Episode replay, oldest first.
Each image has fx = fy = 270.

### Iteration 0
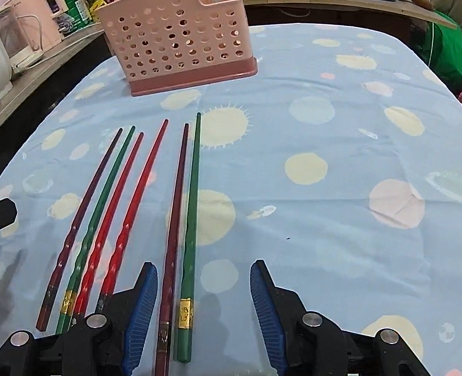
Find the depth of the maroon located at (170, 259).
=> 180 millimeters

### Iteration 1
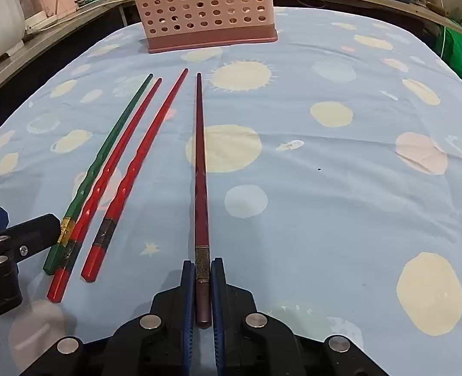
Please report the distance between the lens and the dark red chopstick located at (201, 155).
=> 180 millimeters
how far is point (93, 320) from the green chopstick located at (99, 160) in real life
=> 125 millimeters
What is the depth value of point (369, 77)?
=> 240 millimeters
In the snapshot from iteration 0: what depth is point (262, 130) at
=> 254 millimeters
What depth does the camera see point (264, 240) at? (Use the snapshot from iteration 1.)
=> 138 millimeters
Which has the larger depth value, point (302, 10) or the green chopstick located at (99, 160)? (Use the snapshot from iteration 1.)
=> point (302, 10)
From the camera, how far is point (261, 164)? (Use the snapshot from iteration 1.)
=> 173 millimeters
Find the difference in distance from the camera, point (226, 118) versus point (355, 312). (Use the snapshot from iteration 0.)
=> 141 millimeters
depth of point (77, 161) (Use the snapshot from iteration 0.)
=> 283 millimeters
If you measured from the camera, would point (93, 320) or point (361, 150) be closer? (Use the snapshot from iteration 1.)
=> point (93, 320)
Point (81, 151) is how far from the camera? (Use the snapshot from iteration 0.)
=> 295 millimeters
